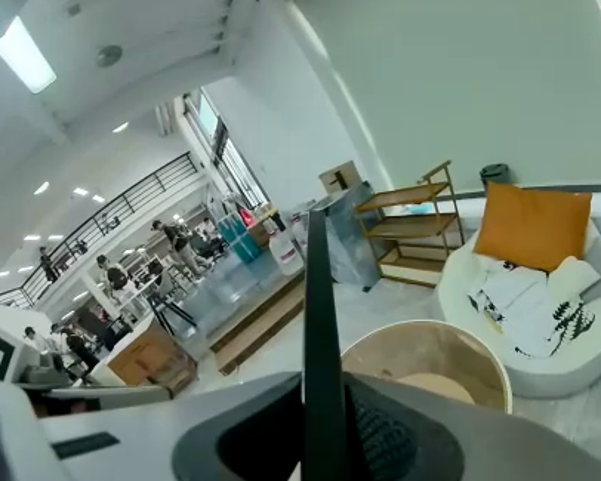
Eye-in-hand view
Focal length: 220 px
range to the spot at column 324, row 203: 1999 mm
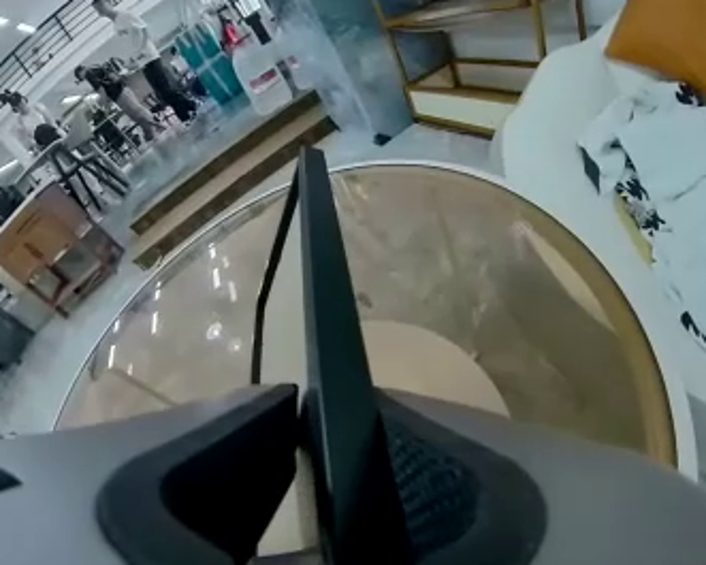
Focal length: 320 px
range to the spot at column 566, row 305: 214 mm
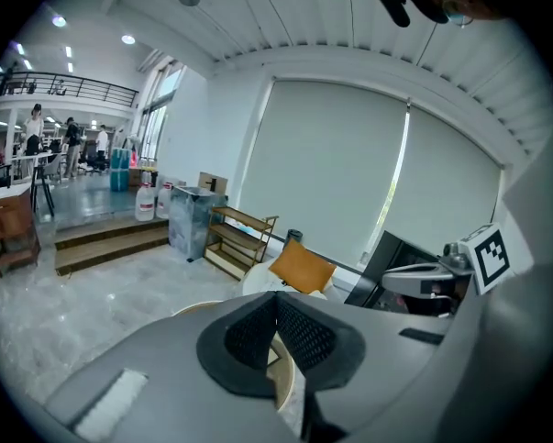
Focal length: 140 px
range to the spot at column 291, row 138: 1541 mm
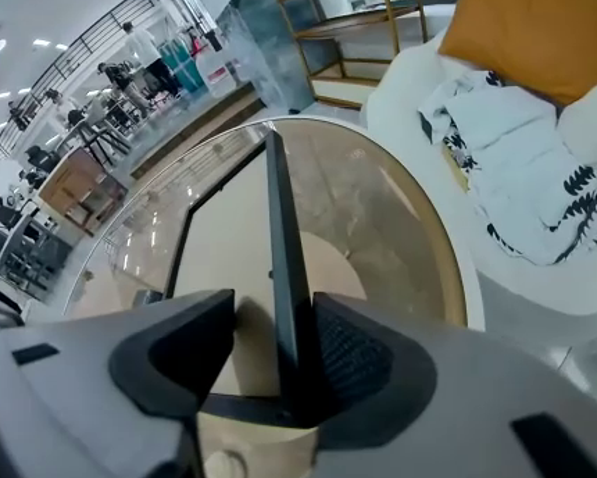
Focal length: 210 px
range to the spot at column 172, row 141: 1598 mm
